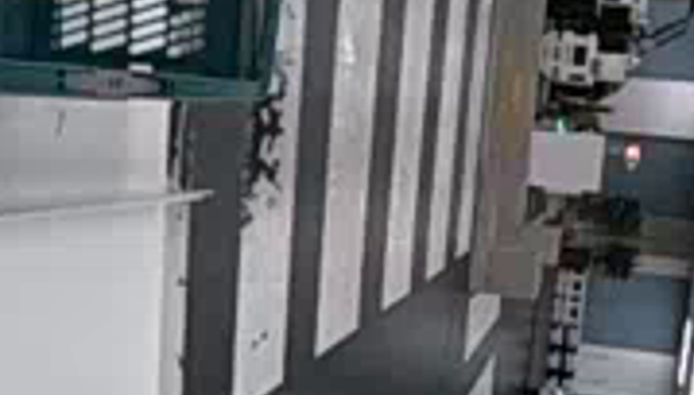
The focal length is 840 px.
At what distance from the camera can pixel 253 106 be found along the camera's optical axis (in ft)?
8.72

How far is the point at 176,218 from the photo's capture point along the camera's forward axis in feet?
7.49

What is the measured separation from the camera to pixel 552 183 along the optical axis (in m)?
8.85

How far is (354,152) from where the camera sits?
3617 mm

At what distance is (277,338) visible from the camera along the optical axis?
301.7 cm

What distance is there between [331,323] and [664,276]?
11.10 meters

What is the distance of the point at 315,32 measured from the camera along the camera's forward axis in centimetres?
307.7

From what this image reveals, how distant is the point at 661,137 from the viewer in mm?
13387

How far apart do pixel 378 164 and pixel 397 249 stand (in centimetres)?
68.6

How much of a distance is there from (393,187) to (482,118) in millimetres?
2458

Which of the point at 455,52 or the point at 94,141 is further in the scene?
the point at 455,52

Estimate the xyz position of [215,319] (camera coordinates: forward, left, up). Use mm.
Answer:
(2552, 386, -368)

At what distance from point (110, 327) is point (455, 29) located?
4.76 m

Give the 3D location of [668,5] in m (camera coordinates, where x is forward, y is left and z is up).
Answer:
(12.811, -5.018, 2.999)

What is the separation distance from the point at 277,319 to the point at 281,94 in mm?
788

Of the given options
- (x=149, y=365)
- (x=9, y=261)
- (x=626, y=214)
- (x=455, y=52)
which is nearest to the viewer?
(x=9, y=261)

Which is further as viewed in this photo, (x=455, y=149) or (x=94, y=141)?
(x=455, y=149)

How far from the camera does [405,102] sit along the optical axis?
4.29 meters

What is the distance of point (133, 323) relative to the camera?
2.316ft

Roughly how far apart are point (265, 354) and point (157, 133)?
2.30m

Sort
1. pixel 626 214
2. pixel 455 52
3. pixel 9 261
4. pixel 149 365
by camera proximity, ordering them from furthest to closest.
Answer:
pixel 626 214 → pixel 455 52 → pixel 149 365 → pixel 9 261

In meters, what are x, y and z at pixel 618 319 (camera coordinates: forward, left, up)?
(13.588, -4.541, -2.041)
